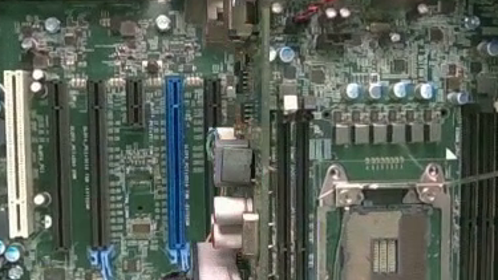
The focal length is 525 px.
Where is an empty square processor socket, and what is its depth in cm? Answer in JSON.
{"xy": [375, 253], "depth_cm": 28.9}
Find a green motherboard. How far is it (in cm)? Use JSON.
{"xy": [124, 147], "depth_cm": 27.9}
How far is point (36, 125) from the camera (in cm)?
27.6
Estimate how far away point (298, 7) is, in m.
0.280
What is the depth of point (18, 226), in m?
0.266
